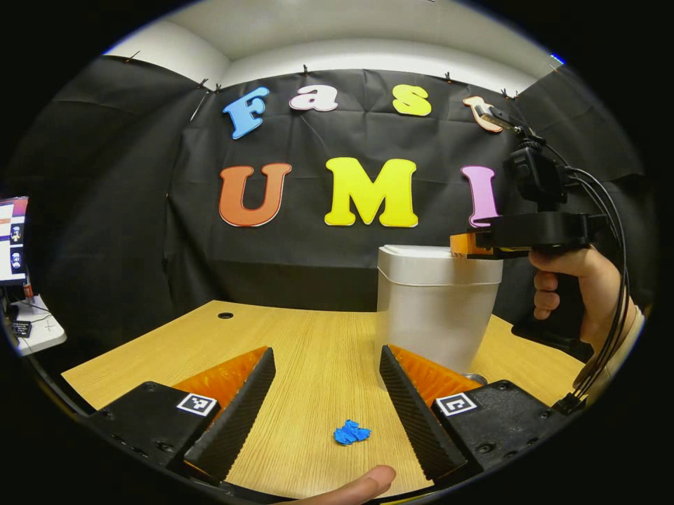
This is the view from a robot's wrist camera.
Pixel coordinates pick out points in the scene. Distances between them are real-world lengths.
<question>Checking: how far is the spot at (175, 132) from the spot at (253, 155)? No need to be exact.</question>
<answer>about 45cm</answer>
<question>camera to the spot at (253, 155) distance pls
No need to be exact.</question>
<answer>about 76cm</answer>
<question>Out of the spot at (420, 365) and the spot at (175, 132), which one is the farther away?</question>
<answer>the spot at (175, 132)</answer>
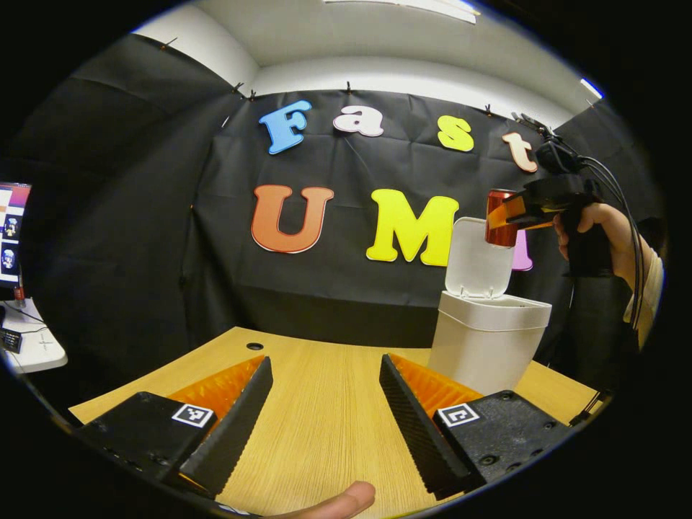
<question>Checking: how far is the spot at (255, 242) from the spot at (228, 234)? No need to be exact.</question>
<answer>about 11cm</answer>
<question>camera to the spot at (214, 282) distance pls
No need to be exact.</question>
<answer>about 71cm</answer>
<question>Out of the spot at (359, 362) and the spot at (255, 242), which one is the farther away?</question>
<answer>the spot at (255, 242)</answer>
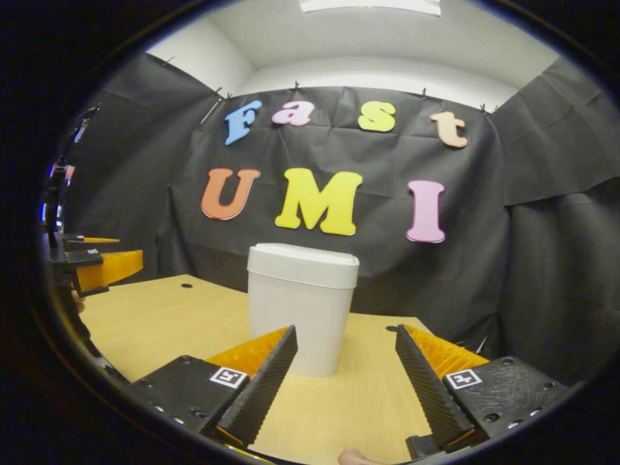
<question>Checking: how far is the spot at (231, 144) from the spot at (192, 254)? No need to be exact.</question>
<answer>about 70cm</answer>
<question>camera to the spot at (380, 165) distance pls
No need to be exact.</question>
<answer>about 83cm</answer>
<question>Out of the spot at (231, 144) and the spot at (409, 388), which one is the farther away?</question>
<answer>the spot at (231, 144)</answer>
